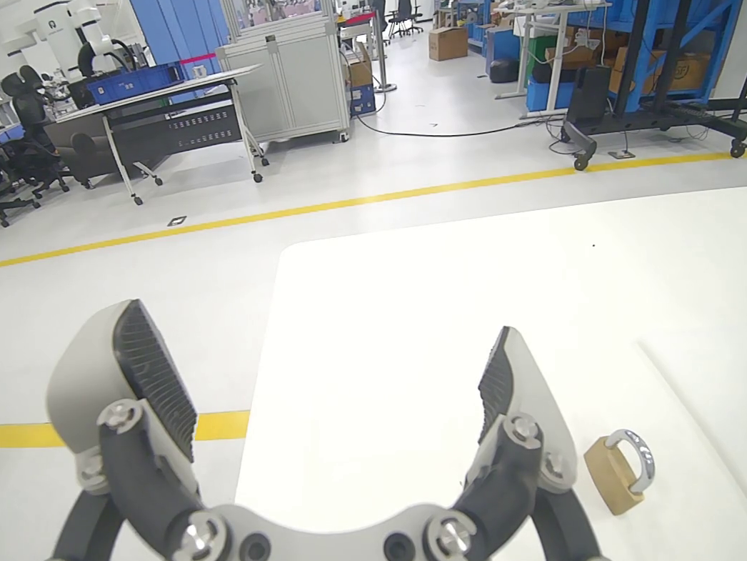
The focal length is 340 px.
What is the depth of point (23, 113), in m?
2.95
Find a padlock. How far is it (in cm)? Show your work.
Pixel: (621, 471)
Edge pixels: (606, 436), (639, 502)
Apparent size = sqrt((639 - 606)^2 + (502 - 436)^2) = 74 px
Physical size: about 4.4 cm
Depth = focal length * physical size / apparent size = 340 * 4.4 / 74 = 20.2 cm
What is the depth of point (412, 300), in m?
0.40
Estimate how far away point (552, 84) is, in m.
2.54
